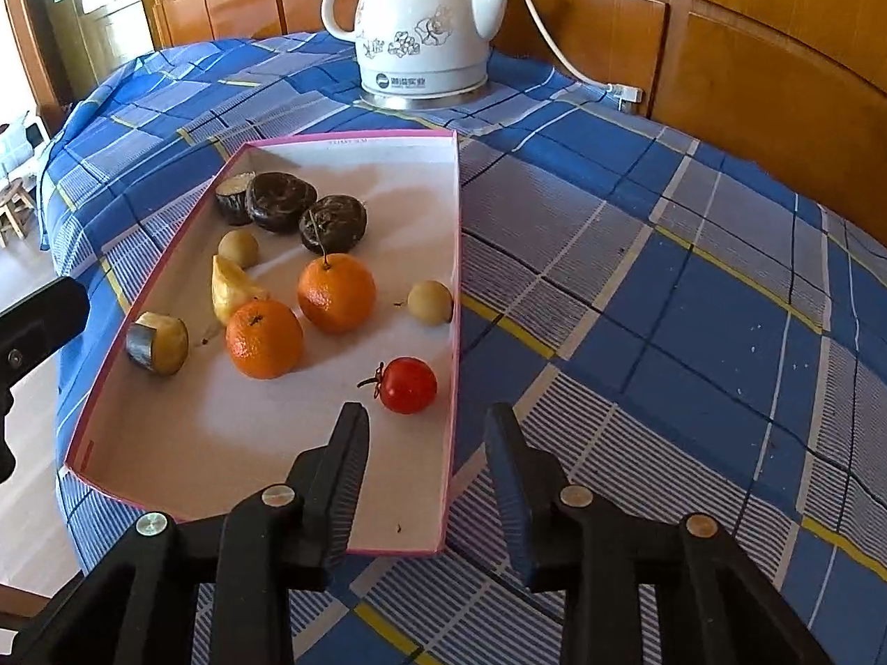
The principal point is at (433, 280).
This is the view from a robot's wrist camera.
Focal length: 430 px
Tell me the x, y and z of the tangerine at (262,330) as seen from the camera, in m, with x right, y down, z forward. [-0.077, 0.014, 0.191]
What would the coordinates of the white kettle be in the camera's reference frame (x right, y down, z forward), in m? [-0.001, -0.267, 0.362]
